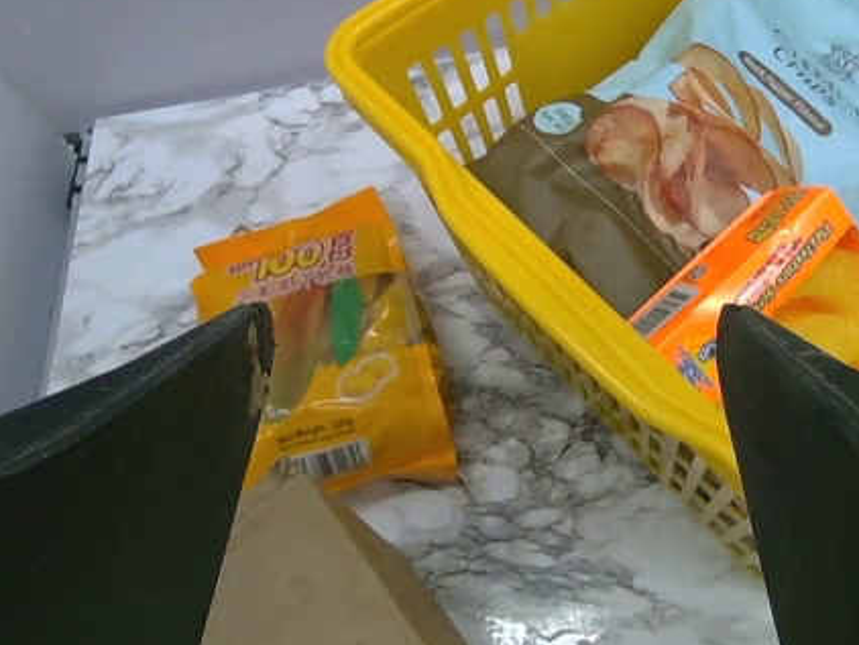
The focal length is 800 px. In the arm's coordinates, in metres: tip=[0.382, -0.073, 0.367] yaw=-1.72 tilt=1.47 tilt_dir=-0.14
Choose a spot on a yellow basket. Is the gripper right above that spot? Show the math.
Yellow basket: at (461, 194)
Spot straight below the gripper: (560, 610)
Error right in the image ≈ -0.025 m
Error up in the image ≈ 0.104 m
Image right, in the arm's axes = (cos(yaw), sin(yaw)) = (cos(-1.72), sin(-1.72)) = (-0.149, -0.989)
Image up, in the arm's axes = (-sin(yaw), cos(yaw)) = (0.989, -0.149)
Move = error right × image right + error up × image up = -0.025 × (-0.149, -0.989) + 0.104 × (0.989, -0.149) = (0.107, 0.009) m
Target = tip + move = (0.382, -0.073) + (0.107, 0.009) = (0.489, -0.064) m
Distance to move = √(0.107² + 0.009²) = 0.107 m
Lined up (within 0.02 m)? 0.107 ≥ 0.02, so no
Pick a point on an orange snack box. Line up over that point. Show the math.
Orange snack box: at (794, 285)
Spot straight below the gripper: (560, 610)
Error right in the image ≈ 0.099 m
Error up in the image ≈ 0.082 m
Image right, in the arm's axes = (cos(yaw), sin(yaw)) = (cos(-1.72), sin(-1.72)) = (-0.149, -0.989)
Image up, in the arm's axes = (-sin(yaw), cos(yaw)) = (0.989, -0.149)
Move = error right × image right + error up × image up = 0.099 × (-0.149, -0.989) + 0.082 × (0.989, -0.149) = (0.066, -0.110) m
Target = tip + move = (0.382, -0.073) + (0.066, -0.110) = (0.448, -0.183) m
Distance to move = √(0.066² + (-0.110)²) = 0.128 m
Lined up already (within 0.02 m)? 0.128 ≥ 0.02, so no
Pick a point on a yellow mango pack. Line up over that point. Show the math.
Yellow mango pack: at (326, 359)
Spot straight below the gripper: (560, 610)
Error right in the image ≈ -0.125 m
Error up in the image ≈ 0.120 m
Image right, in the arm's axes = (cos(yaw), sin(yaw)) = (cos(-1.72), sin(-1.72)) = (-0.149, -0.989)
Image up, in the arm's axes = (-sin(yaw), cos(yaw)) = (0.989, -0.149)
Move = error right × image right + error up × image up = -0.125 × (-0.149, -0.989) + 0.120 × (0.989, -0.149) = (0.137, 0.106) m
Target = tip + move = (0.382, -0.073) + (0.137, 0.106) = (0.519, 0.033) m
Distance to move = √(0.137² + 0.106²) = 0.173 m
Lined up already (within 0.02 m)? 0.173 ≥ 0.02, so no
